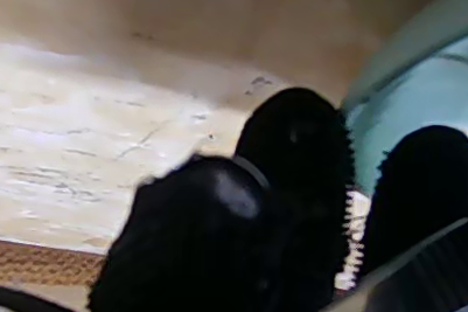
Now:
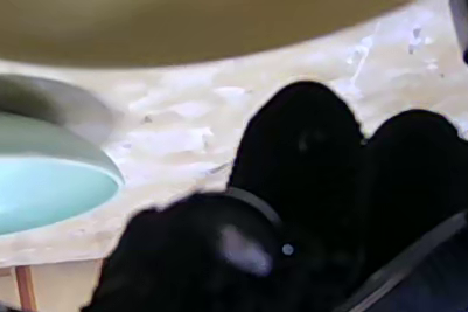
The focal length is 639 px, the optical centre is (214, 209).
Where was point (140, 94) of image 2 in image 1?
out of view
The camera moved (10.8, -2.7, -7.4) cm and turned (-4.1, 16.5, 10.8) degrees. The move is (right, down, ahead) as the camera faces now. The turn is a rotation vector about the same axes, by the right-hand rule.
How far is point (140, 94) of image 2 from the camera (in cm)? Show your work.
In image 1: out of view, so can't triangulate
Depth ≈ 17.8 cm
